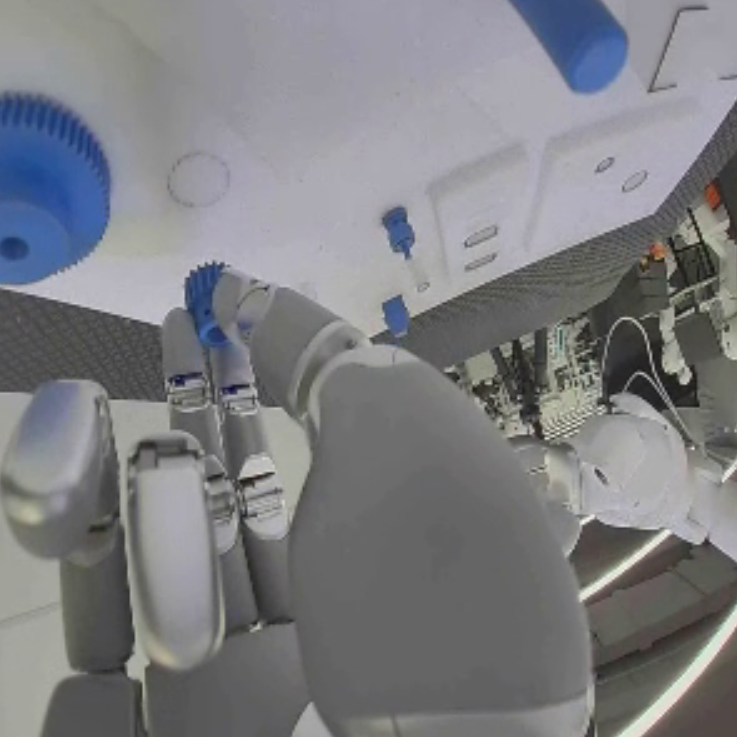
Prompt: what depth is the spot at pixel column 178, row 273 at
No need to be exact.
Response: It's roughly 15 cm from the lens.

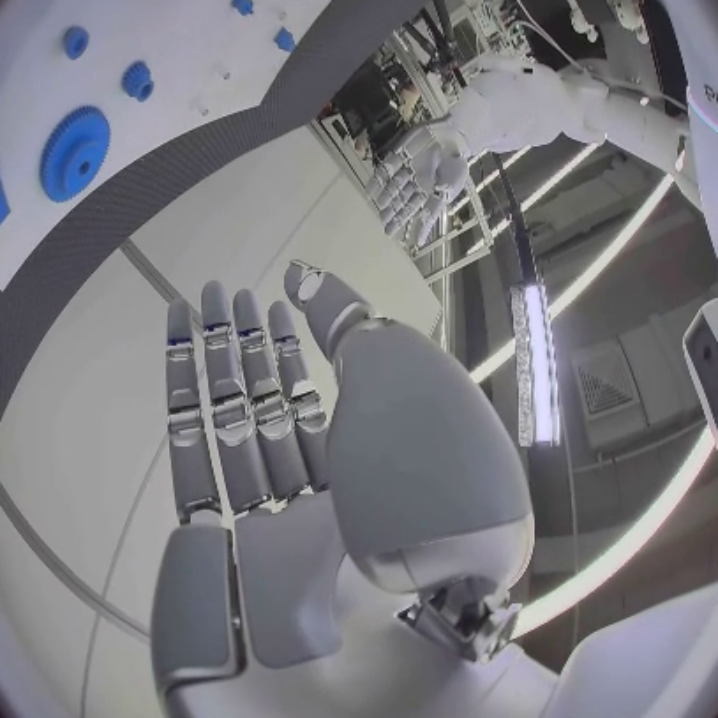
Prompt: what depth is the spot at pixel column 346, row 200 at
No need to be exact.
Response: It's roughly 127 cm from the lens.

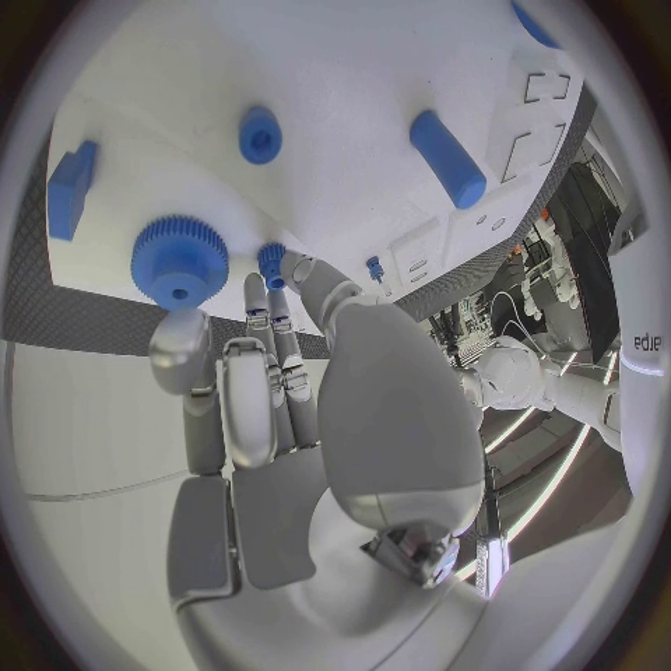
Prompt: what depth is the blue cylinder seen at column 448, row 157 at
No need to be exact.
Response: It's roughly 5 cm from the lens.

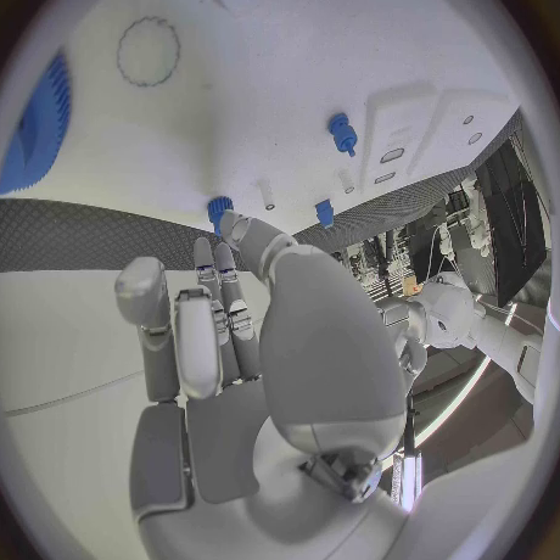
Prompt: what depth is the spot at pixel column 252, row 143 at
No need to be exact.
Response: It's roughly 8 cm from the lens.

